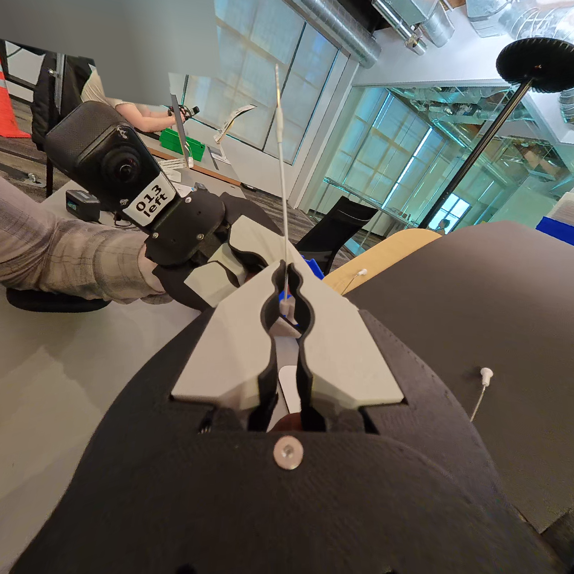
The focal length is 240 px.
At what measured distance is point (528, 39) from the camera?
3.713ft

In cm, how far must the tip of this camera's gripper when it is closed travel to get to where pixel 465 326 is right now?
28.2

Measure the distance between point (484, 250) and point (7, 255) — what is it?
646 mm

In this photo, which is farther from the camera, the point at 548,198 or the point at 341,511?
the point at 548,198

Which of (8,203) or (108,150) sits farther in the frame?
(8,203)

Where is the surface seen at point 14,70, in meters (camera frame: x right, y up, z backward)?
(-3.364, 2.674, -2.973)

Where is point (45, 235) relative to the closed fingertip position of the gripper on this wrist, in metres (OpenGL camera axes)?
(-0.305, 0.051, -0.151)

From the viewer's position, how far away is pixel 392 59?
367.2 centimetres

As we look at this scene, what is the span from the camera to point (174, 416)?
60 millimetres

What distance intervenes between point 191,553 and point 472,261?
45.3 centimetres

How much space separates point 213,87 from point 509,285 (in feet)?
17.462

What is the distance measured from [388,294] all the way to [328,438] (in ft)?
1.121

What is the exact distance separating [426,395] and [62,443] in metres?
0.351

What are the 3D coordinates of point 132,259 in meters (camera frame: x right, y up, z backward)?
(-0.183, 0.032, -0.285)

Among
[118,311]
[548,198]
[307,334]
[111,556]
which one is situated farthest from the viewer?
[548,198]

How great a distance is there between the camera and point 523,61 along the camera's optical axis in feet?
4.025

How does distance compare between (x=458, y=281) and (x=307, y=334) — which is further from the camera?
(x=458, y=281)

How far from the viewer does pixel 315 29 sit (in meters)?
4.072

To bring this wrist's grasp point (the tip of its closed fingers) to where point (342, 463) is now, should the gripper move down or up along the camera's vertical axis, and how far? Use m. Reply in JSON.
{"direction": "down", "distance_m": 0.050}

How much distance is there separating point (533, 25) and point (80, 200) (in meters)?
3.572

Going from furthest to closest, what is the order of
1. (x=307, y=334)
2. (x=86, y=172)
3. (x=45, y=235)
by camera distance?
(x=45, y=235)
(x=86, y=172)
(x=307, y=334)

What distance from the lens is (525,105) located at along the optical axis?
2.555m

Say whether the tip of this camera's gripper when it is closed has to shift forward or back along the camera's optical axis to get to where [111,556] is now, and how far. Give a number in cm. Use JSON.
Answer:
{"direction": "back", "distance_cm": 11.5}

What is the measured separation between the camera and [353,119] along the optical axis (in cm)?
488.0

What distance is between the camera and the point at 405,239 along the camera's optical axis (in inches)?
16.66

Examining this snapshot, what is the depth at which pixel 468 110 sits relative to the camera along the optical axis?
4.045 metres

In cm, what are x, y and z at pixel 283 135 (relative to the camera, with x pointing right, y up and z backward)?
(-6.9, 305.8, -486.3)
